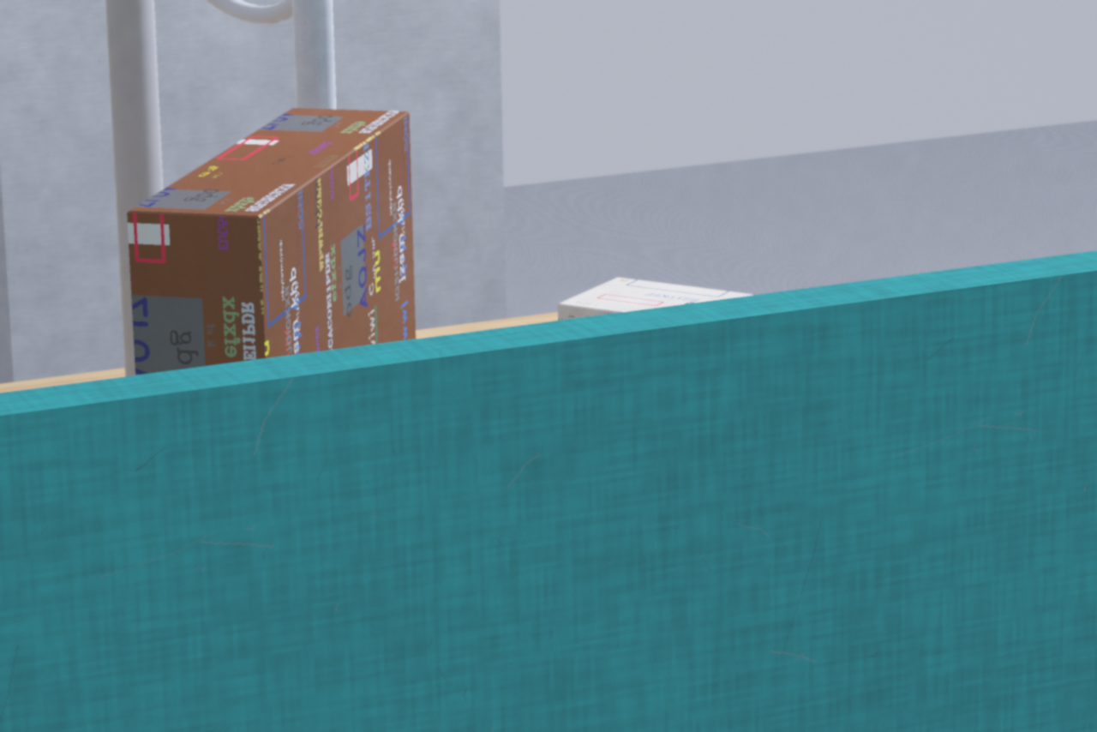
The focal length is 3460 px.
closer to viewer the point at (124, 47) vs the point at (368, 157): The point at (368, 157)
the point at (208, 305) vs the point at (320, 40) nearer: The point at (208, 305)
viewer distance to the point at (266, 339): 1.43 m
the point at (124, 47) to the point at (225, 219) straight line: 0.58 m
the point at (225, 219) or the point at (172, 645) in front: The point at (172, 645)
